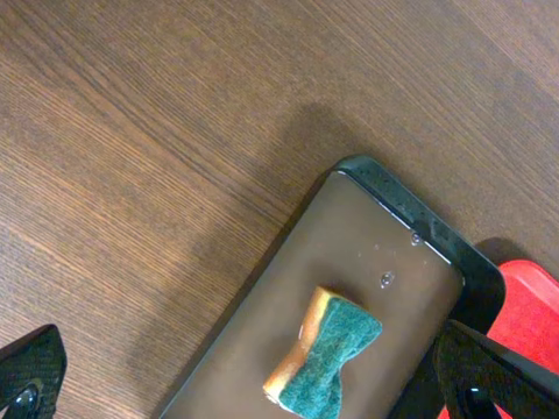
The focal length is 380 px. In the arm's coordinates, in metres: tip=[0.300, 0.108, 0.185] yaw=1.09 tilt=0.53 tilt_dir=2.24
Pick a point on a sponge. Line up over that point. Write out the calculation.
Sponge: pixel (340, 327)
Where the gripper would land: (189, 261)
Gap right in the image ≈ 0.110 m
Gap up in the image ≈ -0.048 m
Image right, in the arm's axes = (cos(yaw), sin(yaw)) = (cos(1.09), sin(1.09)) = (0.462, 0.887)
Image up, in the arm's axes = (-sin(yaw), cos(yaw)) = (-0.887, 0.462)
Move = gap right * image right + gap up * image up = 0.110 * (0.462, 0.887) + (-0.048) * (-0.887, 0.462) = (0.093, 0.075) m
Goal = tip + move = (0.300, 0.108) + (0.093, 0.075) = (0.393, 0.183) m
Distance to move = sqrt(0.093^2 + 0.075^2) = 0.119 m
Lined up already (within 0.02 m)? 0.119 >= 0.02, so no
